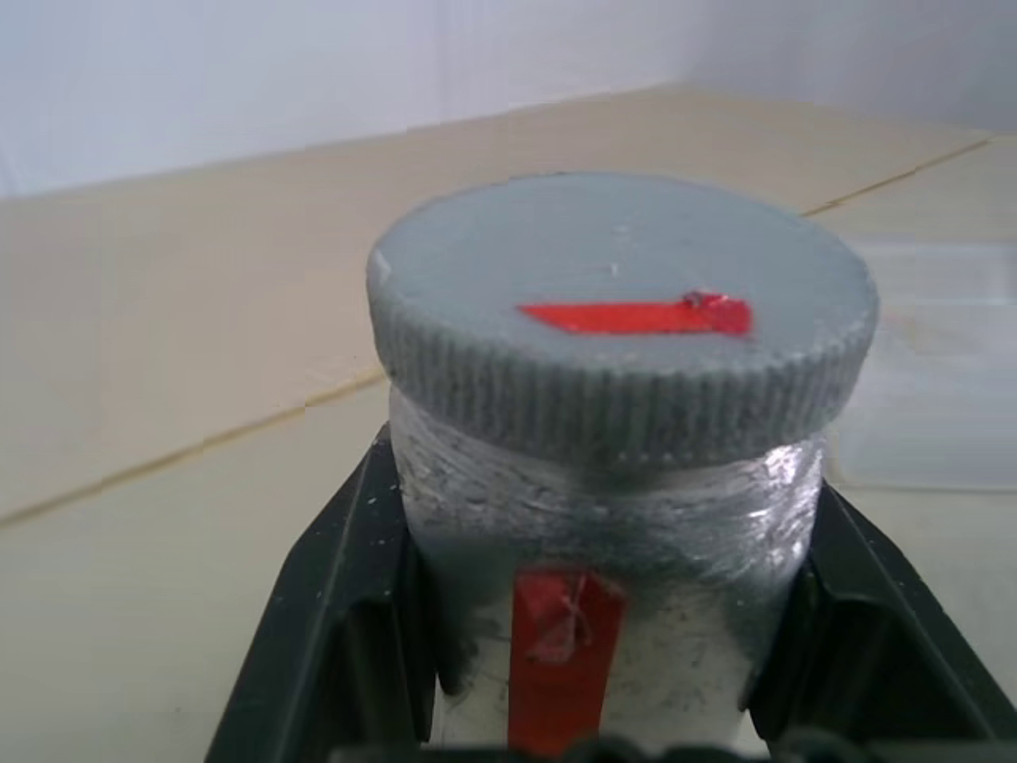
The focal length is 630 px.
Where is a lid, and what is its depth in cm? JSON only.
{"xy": [588, 317], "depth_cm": 5.3}
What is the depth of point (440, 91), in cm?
59.4
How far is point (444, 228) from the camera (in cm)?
6.4
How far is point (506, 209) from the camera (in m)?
0.068
